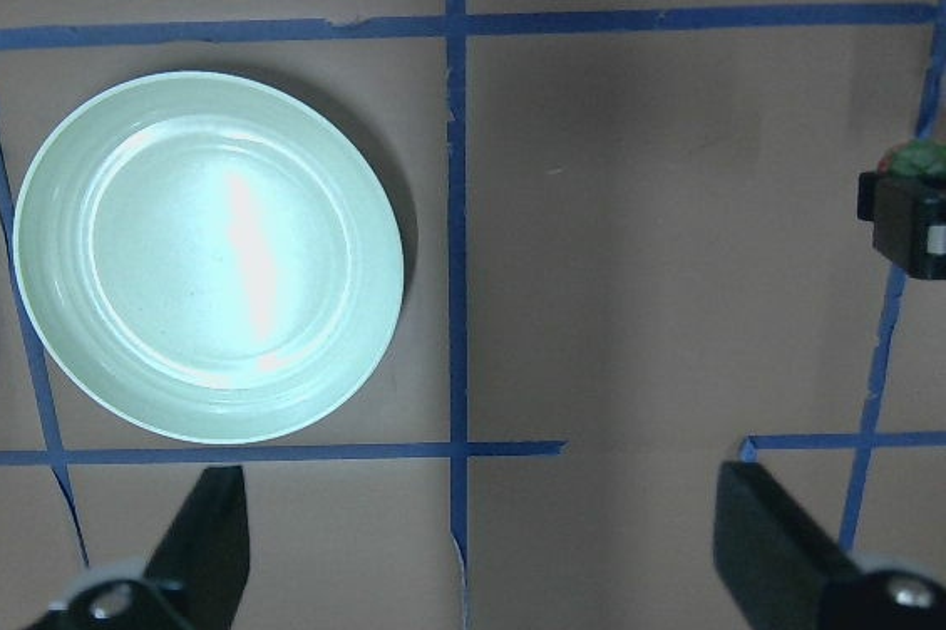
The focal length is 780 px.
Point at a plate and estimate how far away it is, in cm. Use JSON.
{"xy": [206, 252], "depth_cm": 41.3}
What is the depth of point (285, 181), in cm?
39.9
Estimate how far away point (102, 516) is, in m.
0.477
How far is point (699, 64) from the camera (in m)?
0.386
